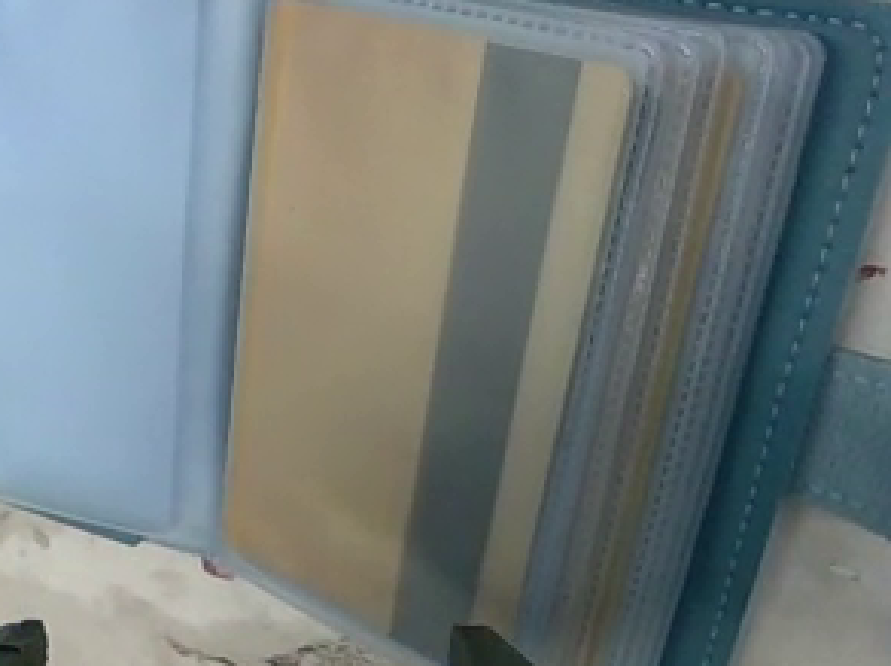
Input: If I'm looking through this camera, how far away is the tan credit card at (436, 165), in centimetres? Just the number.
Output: 14.9
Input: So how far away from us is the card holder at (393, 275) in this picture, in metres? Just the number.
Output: 0.158
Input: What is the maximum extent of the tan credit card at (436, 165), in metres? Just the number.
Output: 0.084
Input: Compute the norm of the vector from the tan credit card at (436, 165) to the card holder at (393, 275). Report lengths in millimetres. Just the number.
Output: 16
